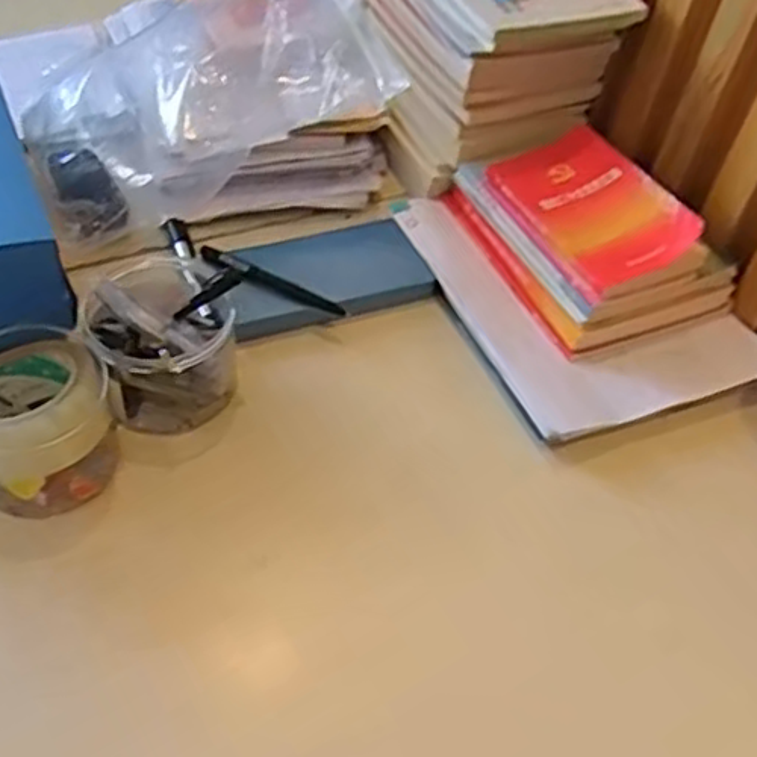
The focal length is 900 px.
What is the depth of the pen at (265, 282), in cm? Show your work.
Opposite edges: (199, 251), (345, 315)
Real size parallel to the image plane ≈ 14.2 cm
Size in pixels = sqrt((345 - 199)^2 + (315 - 251)^2) = 159 px
Depth = focal length * real size / size in pixels = 900 * 14.2 / 159 = 80.4 cm
